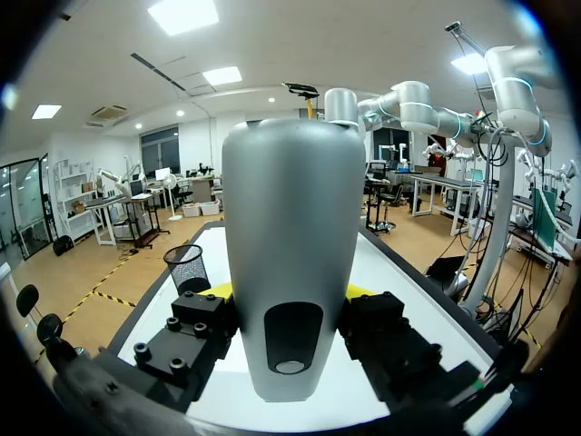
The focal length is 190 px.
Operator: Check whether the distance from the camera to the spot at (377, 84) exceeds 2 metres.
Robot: yes
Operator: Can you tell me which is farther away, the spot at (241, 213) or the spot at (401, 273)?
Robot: The spot at (401, 273), by depth.
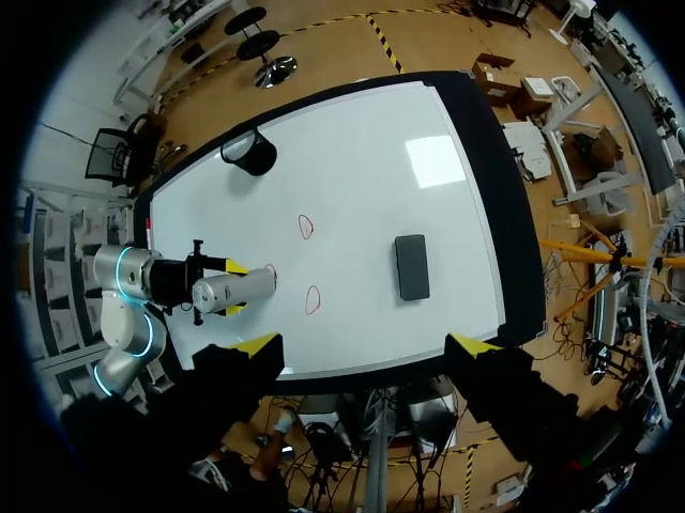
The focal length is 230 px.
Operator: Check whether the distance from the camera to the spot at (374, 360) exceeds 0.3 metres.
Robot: yes
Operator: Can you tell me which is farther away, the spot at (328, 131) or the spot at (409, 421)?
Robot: The spot at (409, 421), by depth.
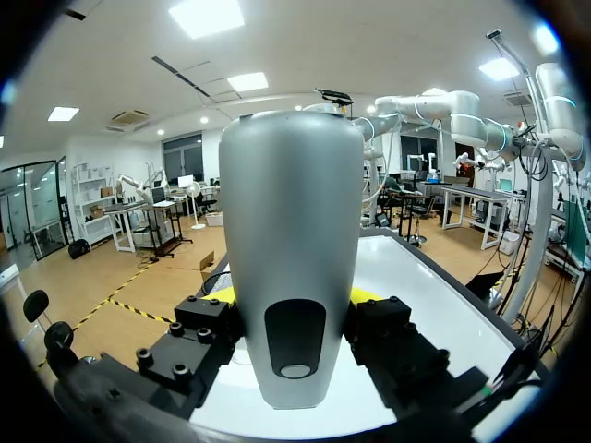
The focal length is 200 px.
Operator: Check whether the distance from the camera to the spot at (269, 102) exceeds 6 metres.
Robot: no
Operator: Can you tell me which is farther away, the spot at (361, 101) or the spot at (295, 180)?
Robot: The spot at (361, 101), by depth.
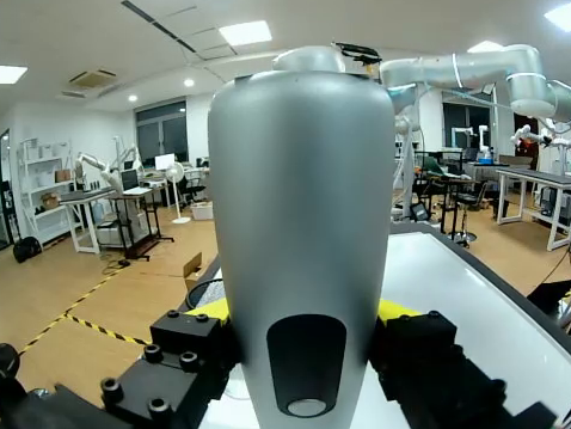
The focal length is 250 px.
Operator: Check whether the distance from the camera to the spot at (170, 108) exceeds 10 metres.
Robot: no
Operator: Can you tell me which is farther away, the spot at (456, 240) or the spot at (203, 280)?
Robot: The spot at (456, 240), by depth.
